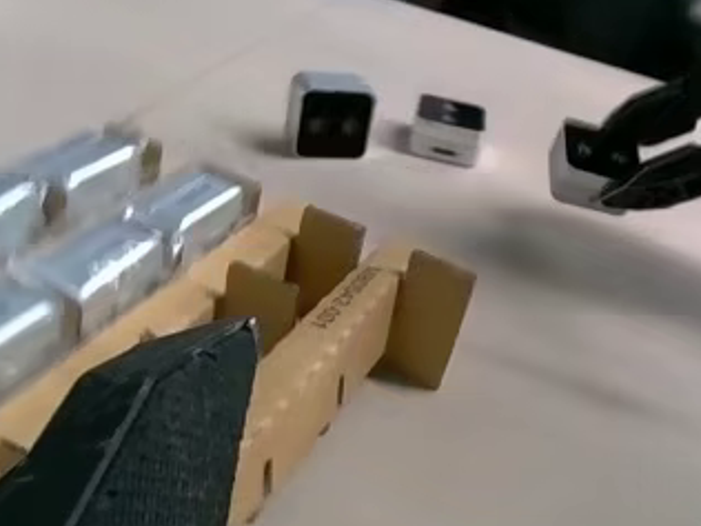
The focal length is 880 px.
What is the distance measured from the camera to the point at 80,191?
31.3cm

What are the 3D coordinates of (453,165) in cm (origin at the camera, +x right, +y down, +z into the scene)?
(5.7, -5.3, 47.7)

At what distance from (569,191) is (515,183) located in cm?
5.5

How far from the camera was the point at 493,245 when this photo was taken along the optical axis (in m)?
0.40

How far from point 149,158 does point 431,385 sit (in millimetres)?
137

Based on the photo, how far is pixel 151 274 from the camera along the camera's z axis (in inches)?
11.09

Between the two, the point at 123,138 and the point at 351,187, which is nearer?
the point at 123,138

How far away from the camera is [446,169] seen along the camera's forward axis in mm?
472

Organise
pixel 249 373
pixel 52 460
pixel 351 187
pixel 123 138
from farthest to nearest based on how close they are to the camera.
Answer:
pixel 351 187 → pixel 123 138 → pixel 249 373 → pixel 52 460

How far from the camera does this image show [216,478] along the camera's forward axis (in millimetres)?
90

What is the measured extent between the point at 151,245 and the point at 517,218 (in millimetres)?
204

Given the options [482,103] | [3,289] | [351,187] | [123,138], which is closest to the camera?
[3,289]

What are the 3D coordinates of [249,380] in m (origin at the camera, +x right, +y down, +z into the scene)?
(-0.011, 0.013, 0.100)

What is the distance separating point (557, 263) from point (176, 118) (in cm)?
21.0

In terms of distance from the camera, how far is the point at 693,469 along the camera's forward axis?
0.28 metres

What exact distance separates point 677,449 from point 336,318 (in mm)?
127

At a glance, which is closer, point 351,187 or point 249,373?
point 249,373

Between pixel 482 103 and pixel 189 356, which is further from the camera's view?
pixel 482 103

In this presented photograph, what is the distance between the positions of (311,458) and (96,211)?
120 millimetres

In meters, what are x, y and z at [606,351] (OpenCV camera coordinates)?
(0.100, 0.035, 0.335)

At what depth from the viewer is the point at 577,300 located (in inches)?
14.35

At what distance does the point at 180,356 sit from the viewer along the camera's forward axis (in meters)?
0.09

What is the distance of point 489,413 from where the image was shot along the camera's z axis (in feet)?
0.96
